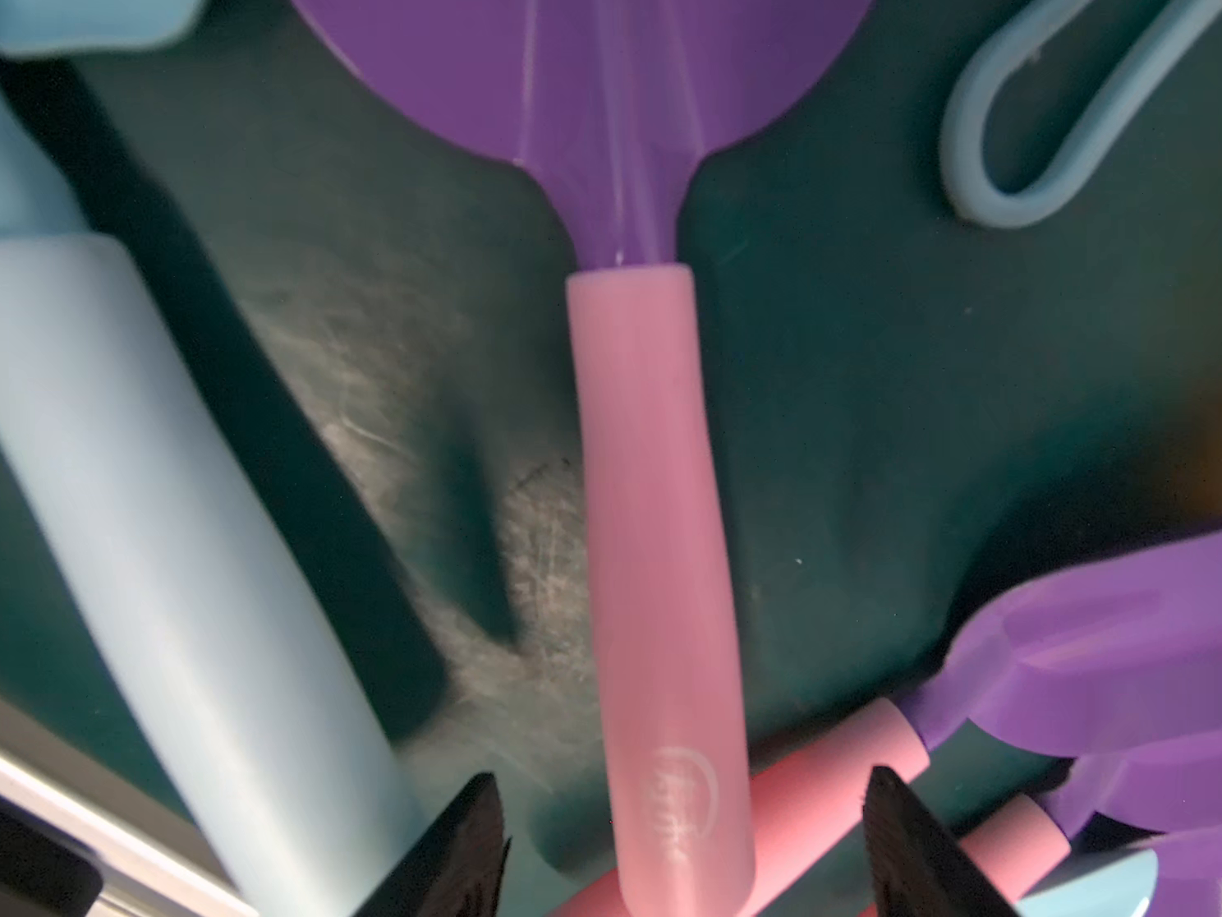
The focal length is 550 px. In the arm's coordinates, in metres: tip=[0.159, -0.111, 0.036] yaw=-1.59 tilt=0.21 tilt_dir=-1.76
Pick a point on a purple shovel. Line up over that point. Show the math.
Purple shovel: pixel (596, 56)
Going straight down, the gripper lands at: (684, 767)
Error right in the picture ≈ -0.006 m
Error up in the picture ≈ 0.097 m
Picture right, in the arm's axes = (cos(yaw), sin(yaw)) = (cos(-1.59), sin(-1.59)) = (-0.019, -1.000)
Picture up, in the arm's axes = (-sin(yaw), cos(yaw)) = (1.000, -0.019)
Move = error right × picture right + error up × picture up = -0.006 × (-0.019, -1.000) + 0.097 × (1.000, -0.019) = (0.097, 0.004) m
New position = tip + move = (0.159, -0.111) + (0.097, 0.004) = (0.256, -0.107) m
Distance to move = √(0.097² + 0.004²) = 0.097 m
Lined up before the move (within 0.02 m)? 0.097 ≥ 0.02, so no
